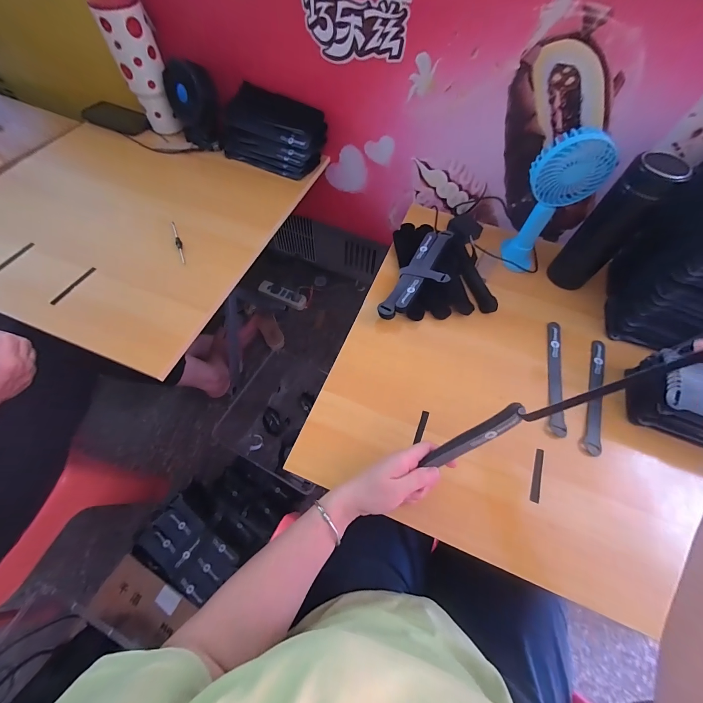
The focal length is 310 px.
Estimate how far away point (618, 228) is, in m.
0.45
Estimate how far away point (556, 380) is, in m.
0.46
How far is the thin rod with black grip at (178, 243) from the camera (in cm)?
54.4
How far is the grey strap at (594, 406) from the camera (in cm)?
45.6
